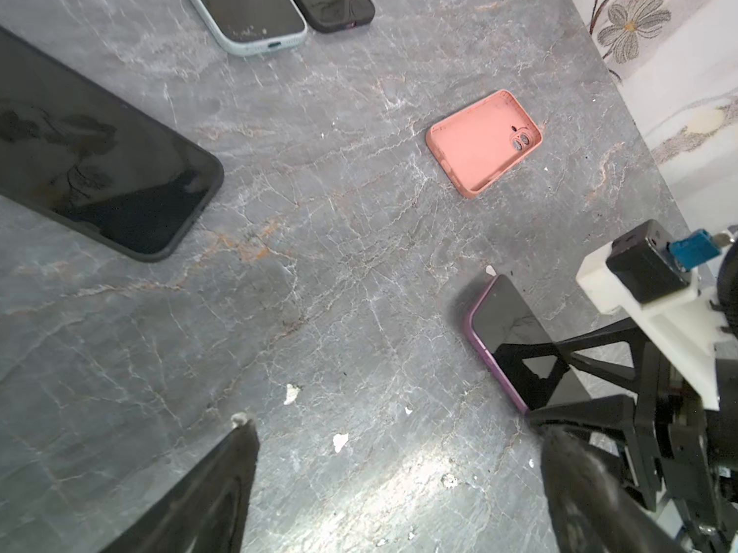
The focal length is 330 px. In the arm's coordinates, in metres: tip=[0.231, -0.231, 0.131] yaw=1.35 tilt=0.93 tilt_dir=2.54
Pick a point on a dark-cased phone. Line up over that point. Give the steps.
Dark-cased phone: pixel (18, 125)
Where the gripper would land: (301, 418)
Offset right in the image ≈ -0.162 m
Offset up in the image ≈ 0.138 m
Image right, in the arm's axes = (cos(yaw), sin(yaw)) = (cos(1.35), sin(1.35)) = (0.219, 0.976)
Image up, in the arm's axes = (-sin(yaw), cos(yaw)) = (-0.976, 0.219)
Move = offset right × image right + offset up × image up = -0.162 × (0.219, 0.976) + 0.138 × (-0.976, 0.219) = (-0.170, -0.128) m
New position = tip + move = (0.231, -0.231) + (-0.170, -0.128) = (0.061, -0.359) m
Distance to move = √((-0.170)² + (-0.128)²) = 0.213 m
Lined up to begin with (within 0.02 m)? 0.213 ≥ 0.02, so no
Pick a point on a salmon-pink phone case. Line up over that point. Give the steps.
Salmon-pink phone case: pixel (482, 139)
Where the gripper would land: (301, 418)
Offset right in the image ≈ 0.161 m
Offset up in the image ≈ 0.243 m
Image right, in the arm's axes = (cos(yaw), sin(yaw)) = (cos(1.35), sin(1.35)) = (0.219, 0.976)
Image up, in the arm's axes = (-sin(yaw), cos(yaw)) = (-0.976, 0.219)
Move = offset right × image right + offset up × image up = 0.161 × (0.219, 0.976) + 0.243 × (-0.976, 0.219) = (-0.202, 0.210) m
New position = tip + move = (0.231, -0.231) + (-0.202, 0.210) = (0.029, -0.021) m
Distance to move = √((-0.202)² + 0.210²) = 0.291 m
Lined up to begin with (within 0.02 m)? 0.291 ≥ 0.02, so no
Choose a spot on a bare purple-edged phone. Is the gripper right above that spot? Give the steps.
Bare purple-edged phone: pixel (504, 330)
Where the gripper would land: (301, 418)
Offset right in the image ≈ 0.152 m
Offset up in the image ≈ 0.056 m
Image right, in the arm's axes = (cos(yaw), sin(yaw)) = (cos(1.35), sin(1.35)) = (0.219, 0.976)
Image up, in the arm's axes = (-sin(yaw), cos(yaw)) = (-0.976, 0.219)
Move = offset right × image right + offset up × image up = 0.152 × (0.219, 0.976) + 0.056 × (-0.976, 0.219) = (-0.021, 0.161) m
New position = tip + move = (0.231, -0.231) + (-0.021, 0.161) = (0.210, -0.070) m
Distance to move = √((-0.021)² + 0.161²) = 0.162 m
Lined up (within 0.02 m)? 0.162 ≥ 0.02, so no
